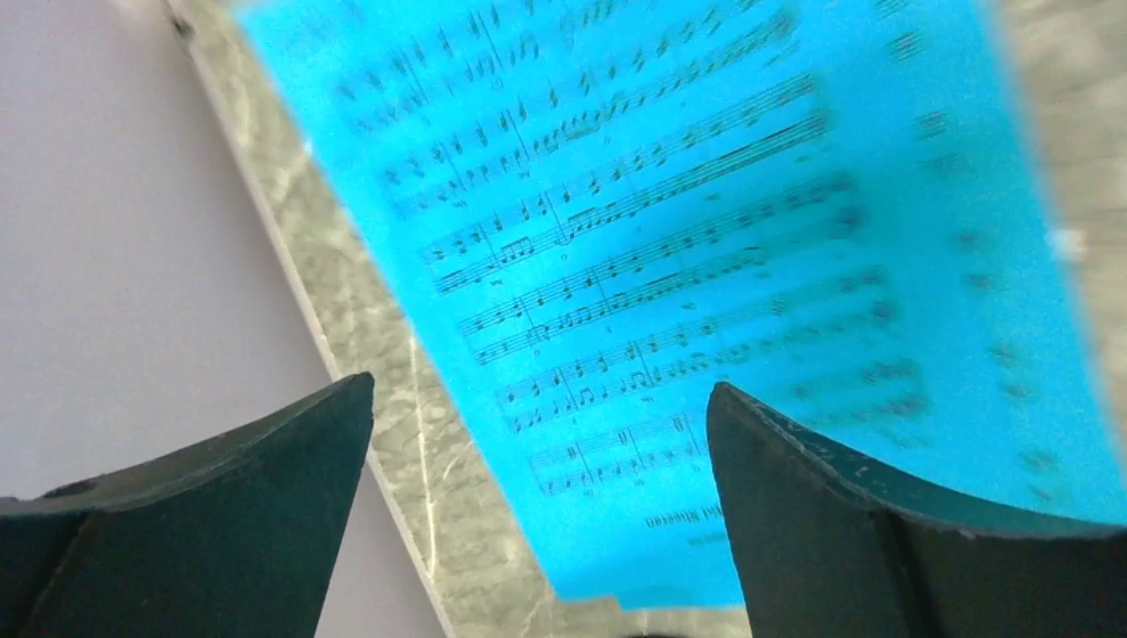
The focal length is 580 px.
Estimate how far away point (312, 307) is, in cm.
31.8
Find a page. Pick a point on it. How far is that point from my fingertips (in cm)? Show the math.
Where the fingertips would meet: pixel (538, 390), depth ≈ 14.9 cm
Page: pixel (682, 196), depth ≈ 22.6 cm
Forward = object depth - fingertip depth = 22.6 - 14.9 = 7.7 cm
Right of the fingertips ≈ 5.4 cm
Down from the fingertips ≈ -6.7 cm
Straight-line distance = √(forward² + right² + down²) = √(7.7² + 5.4² + (-6.7)²) = 11.5 cm
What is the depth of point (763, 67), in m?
0.203
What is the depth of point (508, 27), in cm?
23.5
